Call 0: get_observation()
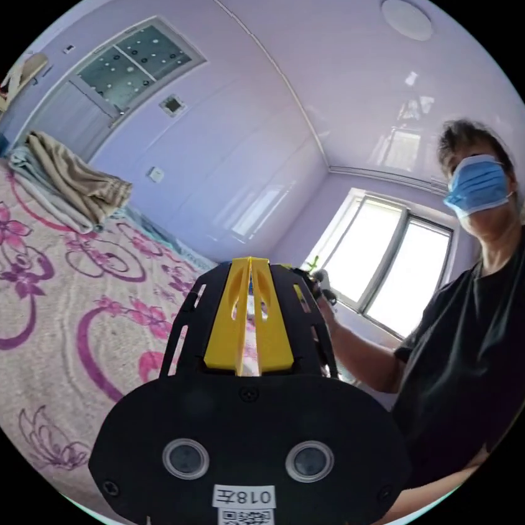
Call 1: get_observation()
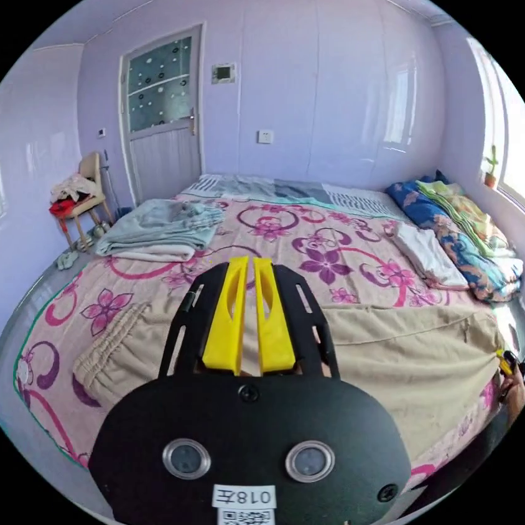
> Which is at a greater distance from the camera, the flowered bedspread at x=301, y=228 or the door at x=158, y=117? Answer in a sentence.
The door is deeper.
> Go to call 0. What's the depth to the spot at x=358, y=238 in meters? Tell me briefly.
Maybe 2.92 m.
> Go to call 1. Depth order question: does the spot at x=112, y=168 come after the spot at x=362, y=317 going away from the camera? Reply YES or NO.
YES
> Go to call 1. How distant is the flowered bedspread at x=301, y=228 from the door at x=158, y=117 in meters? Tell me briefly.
Roughly 2.46 m.
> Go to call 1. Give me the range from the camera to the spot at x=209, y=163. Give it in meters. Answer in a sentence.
I'd say 1.98 m.
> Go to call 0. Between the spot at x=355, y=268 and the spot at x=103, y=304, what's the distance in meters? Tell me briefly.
Straight line: 3.13 m.
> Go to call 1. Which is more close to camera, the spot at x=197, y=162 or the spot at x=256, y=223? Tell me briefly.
Looks like the spot at x=256, y=223.
